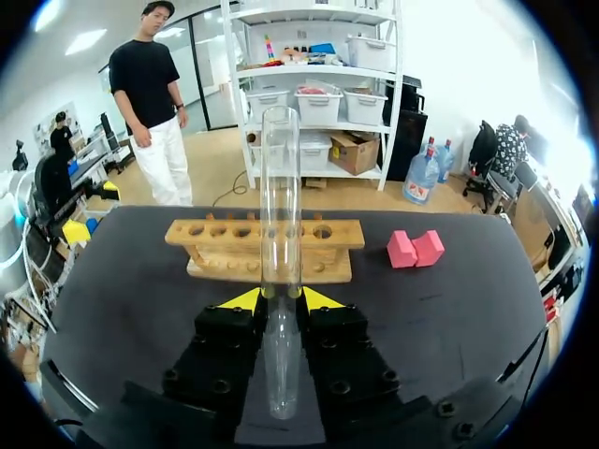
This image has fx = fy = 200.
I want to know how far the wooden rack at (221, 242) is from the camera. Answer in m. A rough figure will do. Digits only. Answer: 0.21
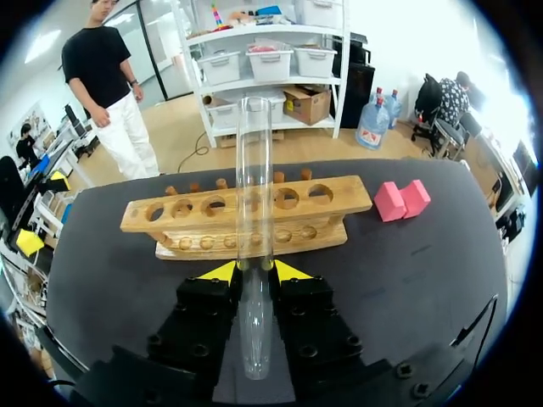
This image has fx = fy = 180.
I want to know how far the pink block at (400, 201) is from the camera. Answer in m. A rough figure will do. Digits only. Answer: 0.19
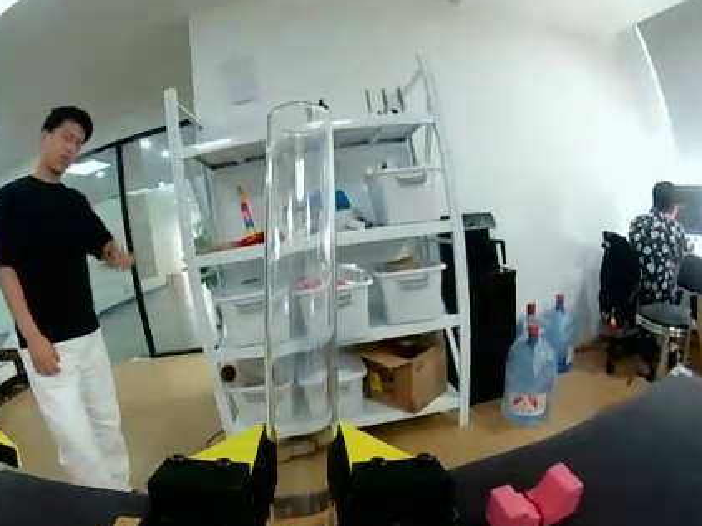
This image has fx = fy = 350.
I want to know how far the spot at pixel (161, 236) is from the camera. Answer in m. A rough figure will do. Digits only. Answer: 3.05
